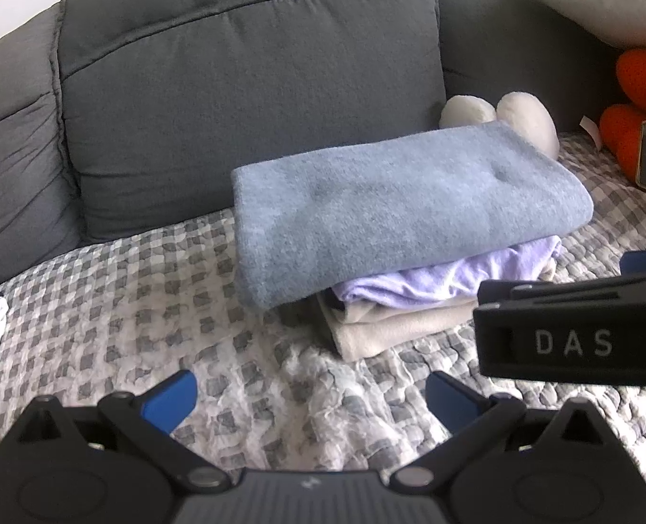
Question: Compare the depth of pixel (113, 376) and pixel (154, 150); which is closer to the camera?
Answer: pixel (113, 376)

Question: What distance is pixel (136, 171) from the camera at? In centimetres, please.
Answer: approx. 39.6cm

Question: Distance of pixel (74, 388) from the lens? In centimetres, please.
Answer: approx. 24.5cm

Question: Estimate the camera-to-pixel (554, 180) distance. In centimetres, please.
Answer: approx. 24.0cm

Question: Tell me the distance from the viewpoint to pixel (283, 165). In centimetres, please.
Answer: approx. 27.8cm

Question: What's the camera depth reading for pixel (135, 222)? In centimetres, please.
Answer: approx. 41.8cm

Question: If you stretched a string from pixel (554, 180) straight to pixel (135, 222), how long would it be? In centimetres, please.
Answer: approx. 46.9cm

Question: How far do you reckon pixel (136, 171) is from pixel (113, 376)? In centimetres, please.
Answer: approx. 26.2cm

